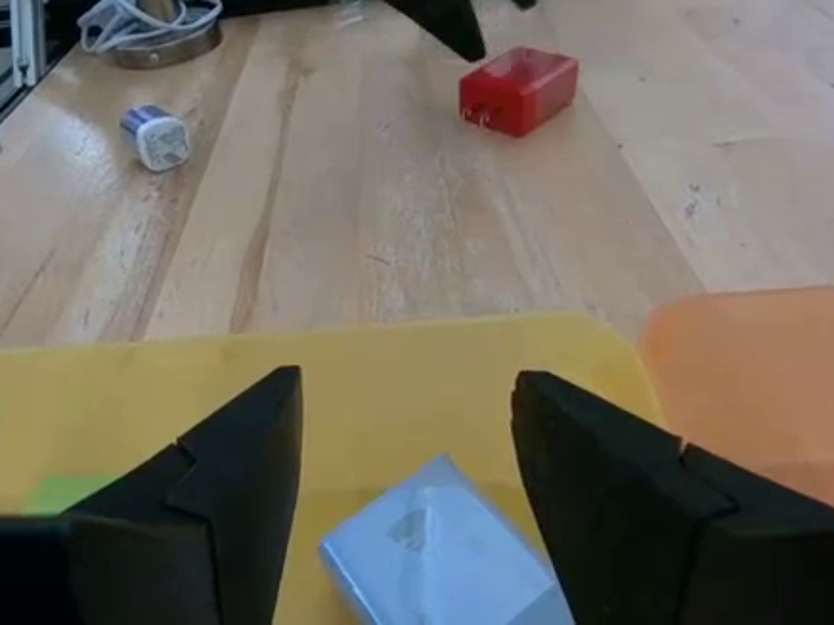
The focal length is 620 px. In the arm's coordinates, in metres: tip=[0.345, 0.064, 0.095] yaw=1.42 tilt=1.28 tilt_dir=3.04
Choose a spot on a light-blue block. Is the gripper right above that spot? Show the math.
Light-blue block: at (444, 539)
Spot straight below the gripper: (434, 586)
Gap right in the picture ≈ 0.004 m
Gap up in the picture ≈ 0.012 m
Picture right, in the arm's axes = (cos(yaw), sin(yaw)) = (cos(1.42), sin(1.42)) = (0.150, 0.989)
Picture up, in the arm's axes = (-sin(yaw), cos(yaw)) = (-0.989, 0.150)
Move = gap right × picture right + gap up × picture up = 0.004 × (0.150, 0.989) + 0.012 × (-0.989, 0.150) = (-0.011, 0.006) m
New position = tip + move = (0.345, 0.064) + (-0.011, 0.006) = (0.334, 0.070) m
Length of the move = √((-0.011)² + 0.006²) = 0.013 m
Lined up (within 0.02 m)? 0.013 < 0.02, so yes
